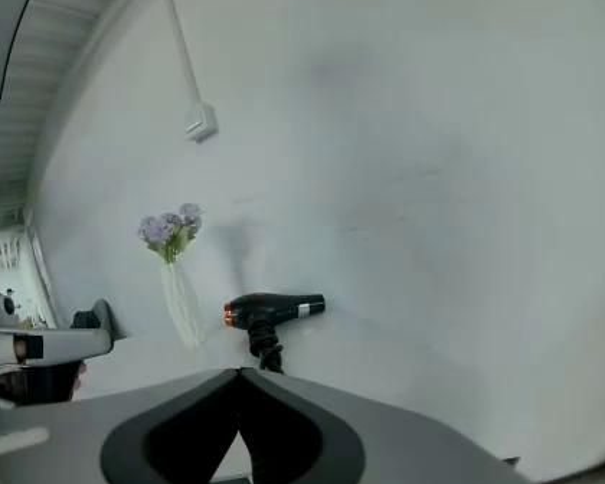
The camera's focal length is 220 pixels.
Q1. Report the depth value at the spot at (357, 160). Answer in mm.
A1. ~487 mm

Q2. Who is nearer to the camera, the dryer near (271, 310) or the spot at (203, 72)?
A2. The dryer near (271, 310)

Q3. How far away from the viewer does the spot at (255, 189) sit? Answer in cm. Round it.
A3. ~57 cm

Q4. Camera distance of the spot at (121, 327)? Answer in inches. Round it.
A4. ~38 in

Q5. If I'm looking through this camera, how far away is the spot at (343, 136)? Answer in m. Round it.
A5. ~0.49 m

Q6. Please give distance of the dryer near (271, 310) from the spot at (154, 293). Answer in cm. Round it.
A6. ~65 cm

